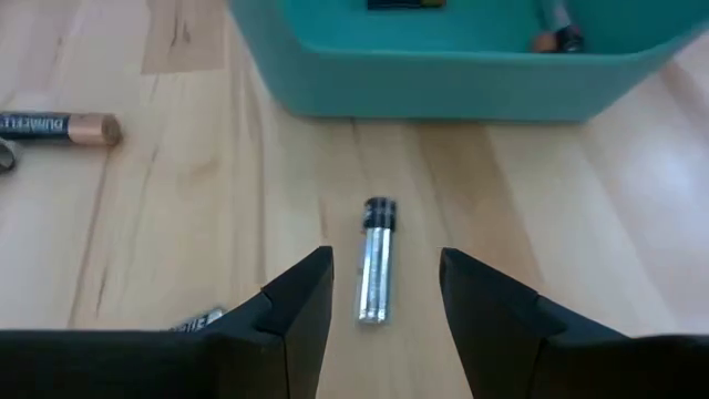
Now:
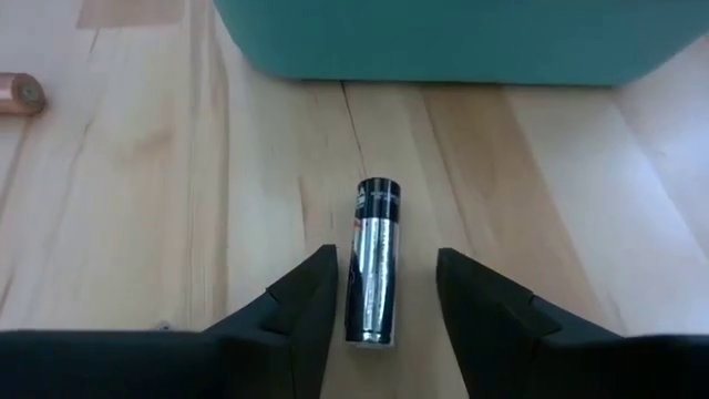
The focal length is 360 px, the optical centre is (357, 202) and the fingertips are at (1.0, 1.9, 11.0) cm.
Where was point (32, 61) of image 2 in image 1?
[107, 102]
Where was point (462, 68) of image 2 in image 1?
[449, 109]
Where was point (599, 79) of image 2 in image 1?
[562, 117]
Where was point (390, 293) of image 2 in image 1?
[388, 283]
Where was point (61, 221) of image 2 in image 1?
[139, 228]
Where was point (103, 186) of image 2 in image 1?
[169, 202]
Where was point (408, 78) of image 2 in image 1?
[405, 116]
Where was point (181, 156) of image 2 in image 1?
[226, 179]
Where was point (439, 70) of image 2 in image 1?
[430, 111]
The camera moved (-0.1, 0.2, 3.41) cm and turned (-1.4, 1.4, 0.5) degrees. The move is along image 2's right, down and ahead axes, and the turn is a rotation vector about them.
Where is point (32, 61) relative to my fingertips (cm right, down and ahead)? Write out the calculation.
Match in image 1: (107, 102)
Lens distortion: small
With the camera's turn undone = (107, 102) rotated by (1.4, -1.4, -0.5) degrees = (91, 93)
Shift in x = 91 − 32 = 59 px
Pixels from centre = 91 − 357 = -266 px
Depth = (focal length × move right − pixels from centre × move ahead) / shift = (360 × (-0.1) − (-266) × 3.41) / 59 = (-36 − (-907.06)) / 59 = 871.06 / 59 = 14.8 cm
Right of the camera ≈ -13.6 cm
Down from the camera ≈ -5.9 cm
Offset = (right, down, depth) − fingertips = (-13.6, -5.9, 14.8) − (1.0, 1.9, 11.0) = (-14.6, -7.8, 3.8) cm
Would closing now pinch that exact spot? no
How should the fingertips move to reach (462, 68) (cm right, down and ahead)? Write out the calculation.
Match in image 1: (449, 109)
Lens distortion: small
With the camera's turn undone = (449, 109) rotated by (1.4, -1.4, -0.5) degrees = (439, 99)
Shift in y = 99 − 68 = 31 px
Pixels from centre = 99 − 202 = -103 px
Depth = (focal length × move down − pixels from centre × move ahead) / shift = (360 × 0.2 − (-103) × 3.41) / 31 = (72 − (-351.23)) / 31 = 423.23 / 31 = 13.7 cm
Right of the camera = (x − centre x) × depth / focal length = (462 − 357) × 13.7 / 360 = 4.0 cm
Down from the camera = (y − centre y) × depth / focal length = (68 − 202) × 13.7 / 360 = -5.1 cm
Offset = (right, down, depth) − fingertips = (4.0, -5.1, 13.7) − (1.0, 1.9, 11.0) = (3.0, -7.0, 2.7) cm
Would closing now pinch that exact spot? no
